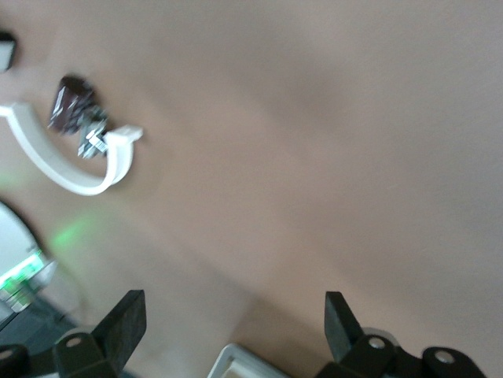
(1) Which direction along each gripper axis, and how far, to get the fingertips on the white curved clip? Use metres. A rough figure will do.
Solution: 0.26 m to the left, 0.14 m up, 0.20 m forward
